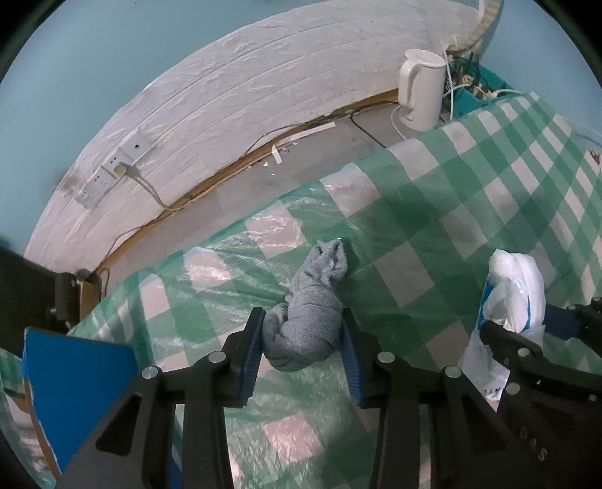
d(the surface at (277, 406), the surface at (350, 447)) (centimeters) = 5.7
d(the surface at (295, 351), the surface at (430, 153)) (centimeters) = 16.7
d(the surface at (459, 317), the surface at (140, 286)) (centimeters) = 25.0
the surface at (277, 406) depth value (centimeters) = 12.5
distance camera to the surface at (350, 447) (centimeters) = 10.8
